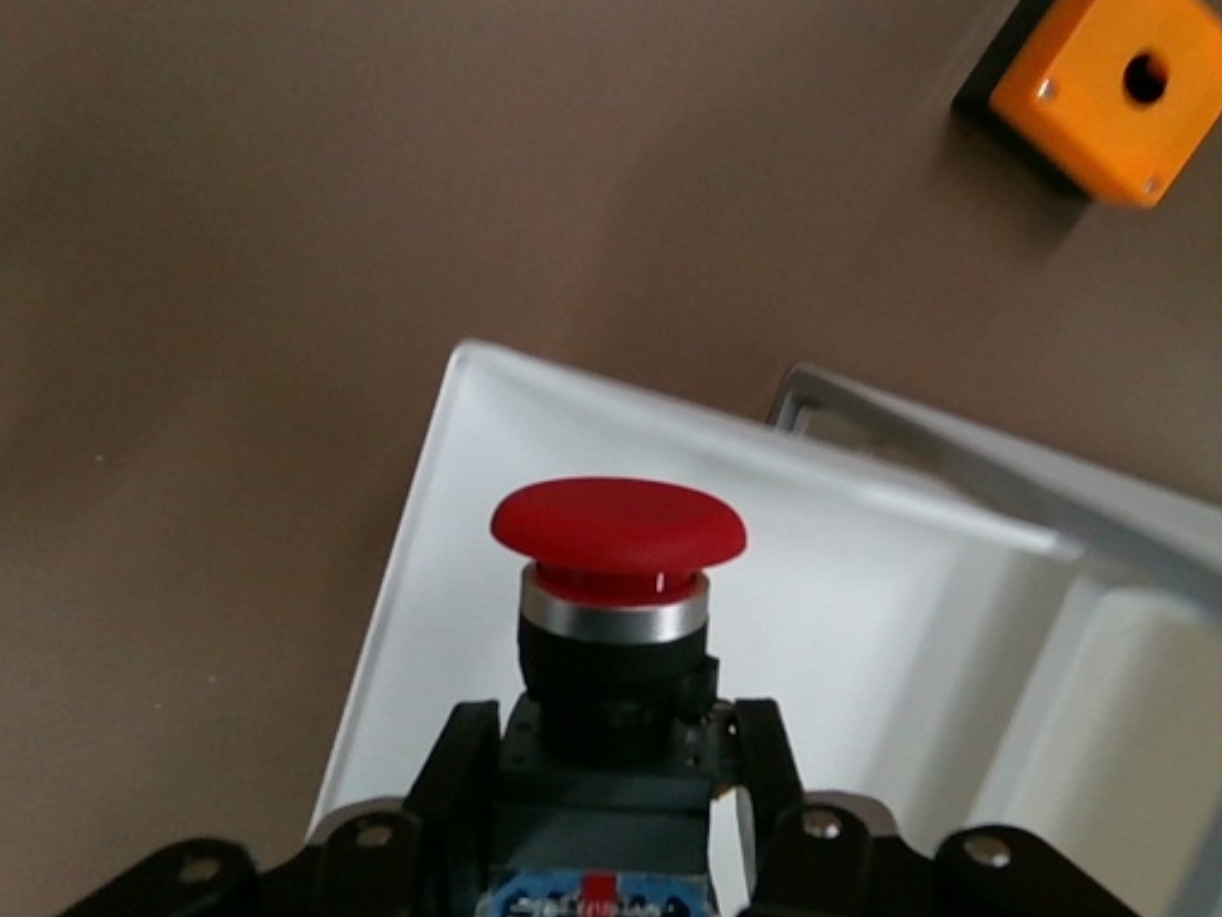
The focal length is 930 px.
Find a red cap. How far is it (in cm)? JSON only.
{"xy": [619, 542], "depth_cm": 13.2}
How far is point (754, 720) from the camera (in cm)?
14.7
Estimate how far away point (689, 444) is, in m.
0.266
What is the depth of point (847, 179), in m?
0.418
